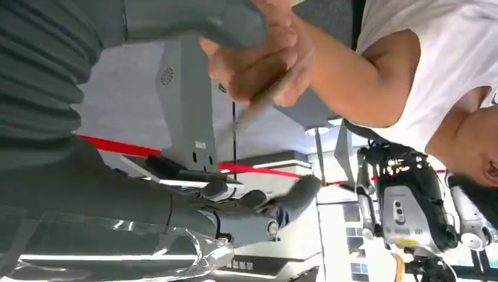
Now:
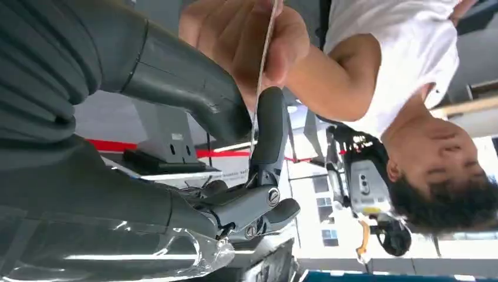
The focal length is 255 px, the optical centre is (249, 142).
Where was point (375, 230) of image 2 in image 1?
[411, 266]
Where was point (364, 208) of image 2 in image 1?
[398, 239]
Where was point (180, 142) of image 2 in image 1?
[203, 151]
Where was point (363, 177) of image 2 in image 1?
[398, 204]
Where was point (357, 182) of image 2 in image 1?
[391, 209]
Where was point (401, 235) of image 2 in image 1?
[443, 276]
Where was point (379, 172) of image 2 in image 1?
[417, 200]
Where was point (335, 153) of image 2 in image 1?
[366, 176]
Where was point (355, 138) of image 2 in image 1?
[389, 161]
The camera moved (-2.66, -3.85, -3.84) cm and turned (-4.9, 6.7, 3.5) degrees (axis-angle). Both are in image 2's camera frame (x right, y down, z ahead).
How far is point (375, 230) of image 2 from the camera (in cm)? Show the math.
Match in image 1: (411, 266)
Lens distortion: small
Without the rotation = (411, 266) rotated by (4.9, -6.7, -3.5) degrees = (373, 225)
Disparity in y = 225 - 230 = -5 px, too small to triangulate
Depth by eye ≈ 160.2 cm
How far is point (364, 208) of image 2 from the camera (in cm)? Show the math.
Match in image 1: (398, 239)
Lens distortion: small
Without the rotation = (398, 239) rotated by (4.9, -6.7, -3.5) degrees = (362, 202)
Disparity in y = 202 - 208 = -6 px, too small to triangulate
Depth by eye ≈ 154.4 cm
